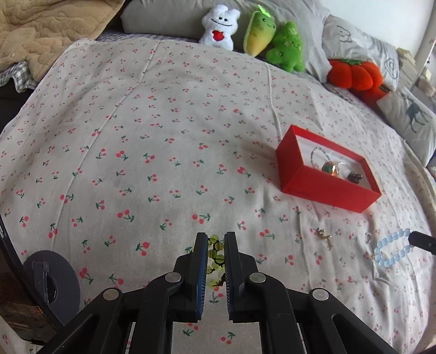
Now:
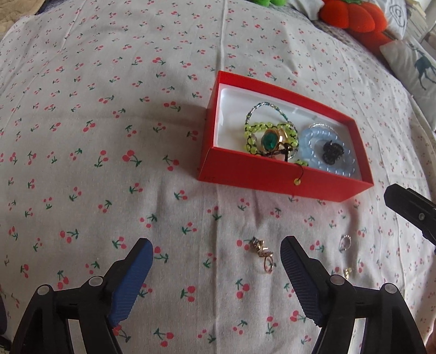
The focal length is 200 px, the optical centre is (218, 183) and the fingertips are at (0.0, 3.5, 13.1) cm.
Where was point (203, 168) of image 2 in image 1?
[292, 181]
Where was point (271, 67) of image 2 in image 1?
[307, 125]
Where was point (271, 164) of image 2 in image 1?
[335, 179]
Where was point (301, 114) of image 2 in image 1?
[334, 155]
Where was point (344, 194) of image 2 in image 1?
[363, 204]
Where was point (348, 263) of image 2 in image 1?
[372, 251]
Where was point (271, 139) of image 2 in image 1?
[328, 167]
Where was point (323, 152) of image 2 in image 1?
[347, 179]
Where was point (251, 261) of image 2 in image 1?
[319, 241]
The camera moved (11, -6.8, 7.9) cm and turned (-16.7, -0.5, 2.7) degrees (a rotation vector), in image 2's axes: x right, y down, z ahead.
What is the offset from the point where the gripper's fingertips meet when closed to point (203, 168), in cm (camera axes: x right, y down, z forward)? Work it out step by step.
Match in image 1: (292, 181)
Lens distortion: small
Without the rotation = (292, 181) rotated by (16.7, 0.5, -2.7) degrees = (296, 117)
Shift in x = 296 − 203 = 93 px
Pixels from centre = 296 − 218 = 78 px
Depth = (focal length × move right − pixels from centre × move ahead) ÷ shift = (200 × 11 − 78 × 7.9) ÷ 93 = (2200 − 616.2) ÷ 93 = 1583.8 ÷ 93 = 17.0 cm
Right of the camera = (x − centre x) × depth ÷ focal length = (203 − 218) × 17.0 ÷ 200 = -1.3 cm
Down from the camera = (y − centre y) × depth ÷ focal length = (168 − 183) × 17.0 ÷ 200 = -1.3 cm
From the fingertips = (right, down, depth) − fingertips = (-1.3, -1.3, 17.0) − (0.0, 3.5, 13.1) = (-1.3, -4.8, 3.9) cm
If I closed now, would that point be between the fingertips? no
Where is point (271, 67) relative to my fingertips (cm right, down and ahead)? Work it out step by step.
Match in image 1: (307, 125)
Lens distortion: too large to triangulate
Depth ≈ 26.1 cm
Right of the camera ≈ 8.1 cm
Down from the camera ≈ -17.5 cm
From the fingertips = (right, down, depth) − fingertips = (8.1, -17.5, 26.1) − (0.0, 3.5, 13.1) = (8.1, -21.0, 13.0) cm
If I closed now, would that point be between the fingertips? no
